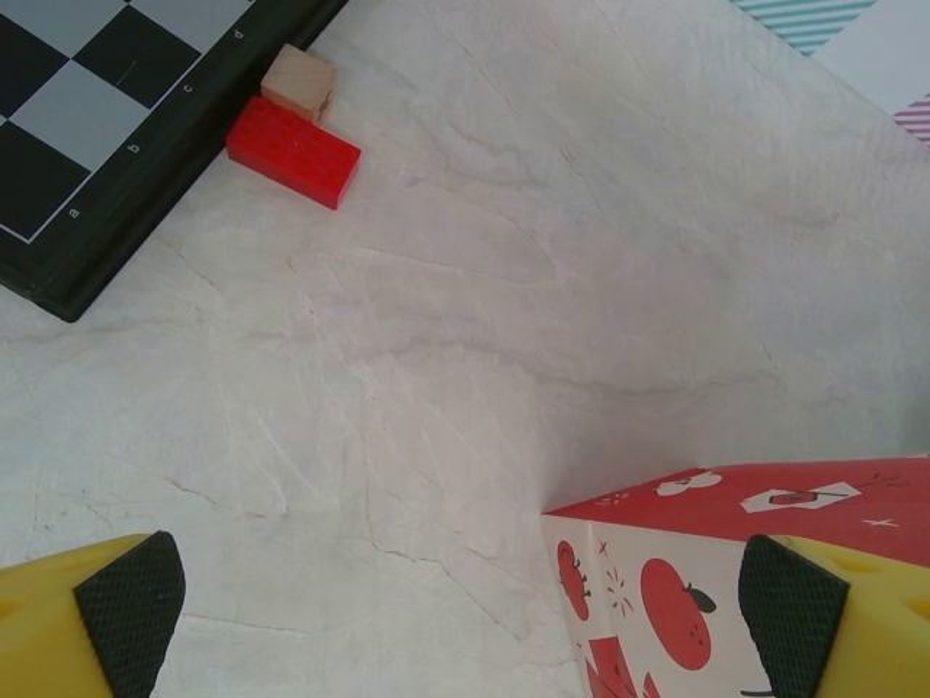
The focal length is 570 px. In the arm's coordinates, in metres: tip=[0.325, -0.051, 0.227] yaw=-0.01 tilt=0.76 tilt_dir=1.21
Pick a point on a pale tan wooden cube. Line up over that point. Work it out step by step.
Pale tan wooden cube: pixel (298, 82)
Going straight down, the gripper lands at: (330, 521)
Offset right in the image: about -0.030 m
Offset up in the image: about 0.222 m
Image right, in the arm's axes = (cos(yaw), sin(yaw)) = (cos(-0.01), sin(-0.01)) = (1.000, -0.010)
Image up, in the arm's axes = (-sin(yaw), cos(yaw)) = (0.010, 1.000)
Move = offset right * image right + offset up * image up = -0.030 * (1.000, -0.010) + 0.222 * (0.010, 1.000) = (-0.028, 0.222) m
Target = tip + move = (0.325, -0.051) + (-0.028, 0.222) = (0.297, 0.171) m
Distance to move = sqrt((-0.028)^2 + 0.222^2) = 0.224 m
Lined up already (within 0.02 m)? 0.224 >= 0.02, so no
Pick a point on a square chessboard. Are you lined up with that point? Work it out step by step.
Square chessboard: pixel (102, 131)
Going straight down, the gripper lands at: (330, 521)
Offset right in the image: about -0.113 m
Offset up in the image: about 0.172 m
Image right, in the arm's axes = (cos(yaw), sin(yaw)) = (cos(-0.01), sin(-0.01)) = (1.000, -0.010)
Image up, in the arm's axes = (-sin(yaw), cos(yaw)) = (0.010, 1.000)
Move = offset right * image right + offset up * image up = -0.113 * (1.000, -0.010) + 0.172 * (0.010, 1.000) = (-0.111, 0.173) m
Target = tip + move = (0.325, -0.051) + (-0.111, 0.173) = (0.214, 0.122) m
Distance to move = sqrt((-0.111)^2 + 0.173^2) = 0.206 m
Lined up (within 0.02 m)? 0.206 >= 0.02, so no
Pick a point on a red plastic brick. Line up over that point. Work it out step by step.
Red plastic brick: pixel (294, 153)
Going straight down, the gripper lands at: (330, 521)
Offset right in the image: about -0.029 m
Offset up in the image: about 0.188 m
Image right, in the arm's axes = (cos(yaw), sin(yaw)) = (cos(-0.01), sin(-0.01)) = (1.000, -0.010)
Image up, in the arm's axes = (-sin(yaw), cos(yaw)) = (0.010, 1.000)
Move = offset right * image right + offset up * image up = -0.029 * (1.000, -0.010) + 0.188 * (0.010, 1.000) = (-0.027, 0.188) m
Target = tip + move = (0.325, -0.051) + (-0.027, 0.188) = (0.298, 0.137) m
Distance to move = sqrt((-0.027)^2 + 0.188^2) = 0.190 m
Lined up already (within 0.02 m)? 0.190 >= 0.02, so no
